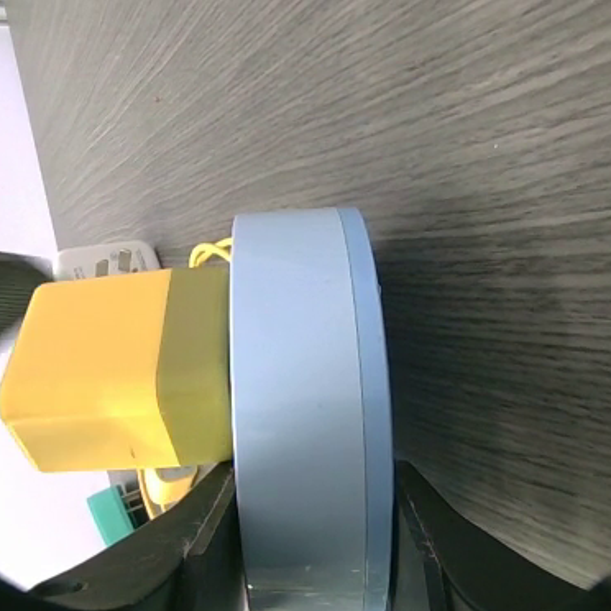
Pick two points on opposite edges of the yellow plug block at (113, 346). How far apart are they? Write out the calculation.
Real size ≈ 4.2 cm
Opposite edges: (111, 276), (117, 468)
Apparent size = √((117 - 111)² + (468 - 276)²) = 192 px
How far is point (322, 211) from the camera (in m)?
0.135
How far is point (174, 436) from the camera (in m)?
0.126
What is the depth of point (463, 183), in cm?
13.9
